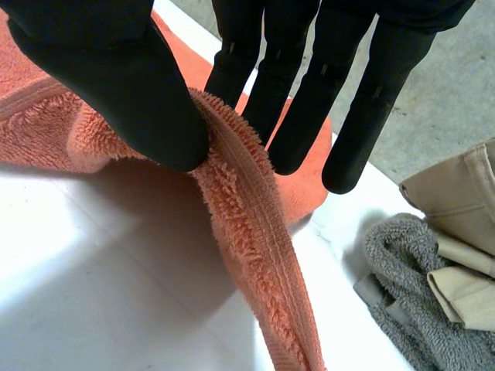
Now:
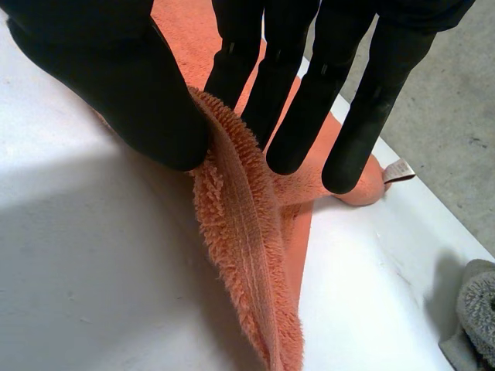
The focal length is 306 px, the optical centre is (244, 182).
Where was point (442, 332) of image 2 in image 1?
[358, 276]
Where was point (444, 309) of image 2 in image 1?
[363, 258]
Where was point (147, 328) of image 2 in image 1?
[58, 301]
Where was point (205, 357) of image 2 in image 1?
[114, 317]
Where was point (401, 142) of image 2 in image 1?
[334, 121]
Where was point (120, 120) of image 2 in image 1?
on the gripper
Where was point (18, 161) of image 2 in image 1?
out of view
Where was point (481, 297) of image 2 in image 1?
[374, 239]
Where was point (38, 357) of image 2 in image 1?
out of view
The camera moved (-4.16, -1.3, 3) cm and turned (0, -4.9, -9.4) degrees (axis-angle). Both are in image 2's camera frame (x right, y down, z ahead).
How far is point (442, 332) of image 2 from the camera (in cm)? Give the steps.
Same point in image 1: (358, 276)
Lens distortion: small
Corrected for the turn = (358, 276) rotated by (0, 4.9, 9.4) degrees = (371, 299)
Disparity in x = 371 - 442 = -71 px
Pixels from centre = 371 - 244 = 127 px
Depth = (focal length * move right - pixels from centre * move ahead) / disparity = (306 * (-4.16) - 127 * 3) / (-71) = (-1272.96 - 381) / (-71) = -1653.96 / (-71) = 23.3 cm
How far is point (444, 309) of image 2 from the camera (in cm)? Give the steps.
Same point in image 1: (363, 258)
Lens distortion: small
Corrected for the turn = (363, 258) rotated by (0, 4.9, 9.4) degrees = (379, 282)
Disparity in x = 379 - 444 = -65 px
Pixels from centre = 379 - 244 = 135 px
Depth = (focal length * move right - pixels from centre * move ahead) / disparity = (306 * (-4.16) - 135 * 3) / (-65) = (-1272.96 - 405) / (-65) = -1677.96 / (-65) = 25.8 cm
